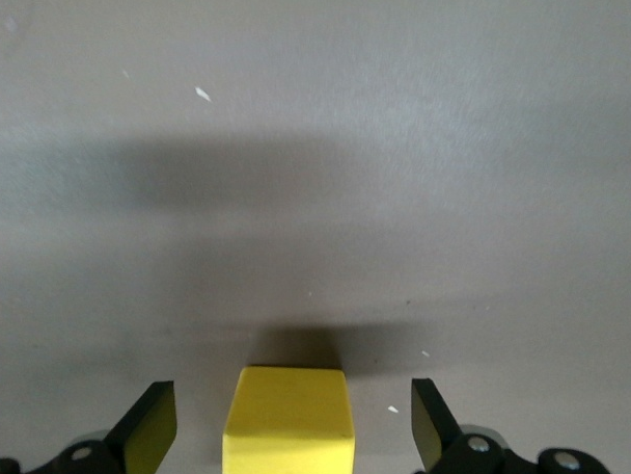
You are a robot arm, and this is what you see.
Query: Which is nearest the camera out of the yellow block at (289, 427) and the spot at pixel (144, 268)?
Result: the yellow block at (289, 427)
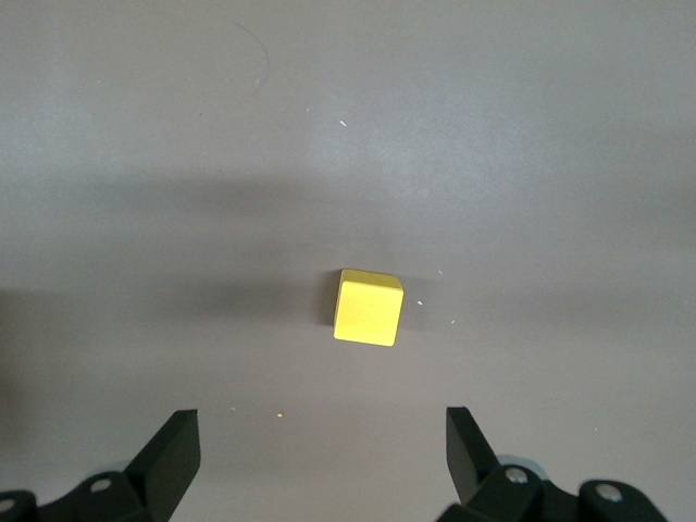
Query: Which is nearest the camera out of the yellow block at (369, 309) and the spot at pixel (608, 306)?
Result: the yellow block at (369, 309)
